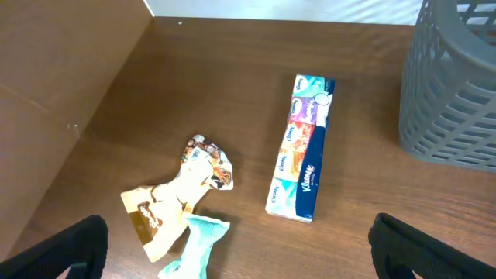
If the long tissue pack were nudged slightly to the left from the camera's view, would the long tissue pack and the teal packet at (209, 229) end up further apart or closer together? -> Closer together
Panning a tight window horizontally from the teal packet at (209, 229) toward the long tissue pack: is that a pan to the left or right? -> Right
